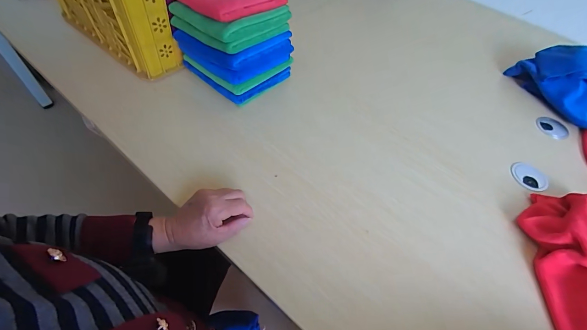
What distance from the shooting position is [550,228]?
480 mm

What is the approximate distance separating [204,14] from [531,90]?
85.0 centimetres

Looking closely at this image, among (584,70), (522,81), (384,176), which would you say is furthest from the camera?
(522,81)

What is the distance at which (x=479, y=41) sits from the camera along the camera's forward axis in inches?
35.80

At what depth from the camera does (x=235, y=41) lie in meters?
0.53

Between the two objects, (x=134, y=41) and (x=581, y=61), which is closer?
(x=134, y=41)

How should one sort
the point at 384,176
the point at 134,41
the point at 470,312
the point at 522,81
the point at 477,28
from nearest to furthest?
the point at 470,312, the point at 384,176, the point at 134,41, the point at 522,81, the point at 477,28

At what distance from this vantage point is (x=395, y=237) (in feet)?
1.55

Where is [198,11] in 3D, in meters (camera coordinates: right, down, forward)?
(-0.169, -0.275, 0.529)

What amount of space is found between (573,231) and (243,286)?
0.73m

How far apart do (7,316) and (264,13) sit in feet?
1.74

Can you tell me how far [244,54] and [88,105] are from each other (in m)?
0.33

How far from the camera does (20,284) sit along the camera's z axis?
0.698 feet

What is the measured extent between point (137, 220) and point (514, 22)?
4.262 feet

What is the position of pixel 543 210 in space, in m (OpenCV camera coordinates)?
(0.449, 0.081, 0.532)

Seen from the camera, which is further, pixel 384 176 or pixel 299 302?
pixel 384 176

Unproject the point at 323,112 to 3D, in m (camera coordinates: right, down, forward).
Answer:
(0.064, -0.115, 0.645)

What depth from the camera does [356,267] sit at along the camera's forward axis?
1.454ft

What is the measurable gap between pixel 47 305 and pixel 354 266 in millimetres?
358

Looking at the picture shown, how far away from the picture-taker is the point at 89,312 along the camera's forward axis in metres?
0.23

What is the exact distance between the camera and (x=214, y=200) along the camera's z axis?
42.7cm

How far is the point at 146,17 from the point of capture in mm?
582

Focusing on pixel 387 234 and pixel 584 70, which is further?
pixel 584 70
